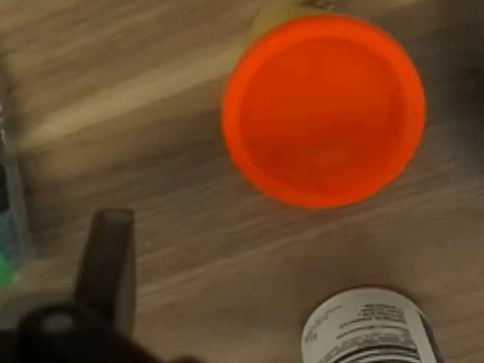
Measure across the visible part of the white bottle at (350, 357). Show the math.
Actual span: about 4.4 cm
Opposite edges: (303, 360), (438, 354)
Apparent span = sqrt((438 - 303)^2 + (360 - 354)^2) = 135 px
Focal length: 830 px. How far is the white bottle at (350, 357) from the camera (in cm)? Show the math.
Depth = focal length * actual span / apparent span = 830 * 4.4 / 135 = 27.1 cm
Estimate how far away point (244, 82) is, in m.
0.184
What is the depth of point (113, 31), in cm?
25.5
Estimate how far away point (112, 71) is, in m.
0.260
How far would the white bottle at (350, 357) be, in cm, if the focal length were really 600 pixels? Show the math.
Depth = focal length * actual span / apparent span = 600 * 4.4 / 135 = 19.6 cm
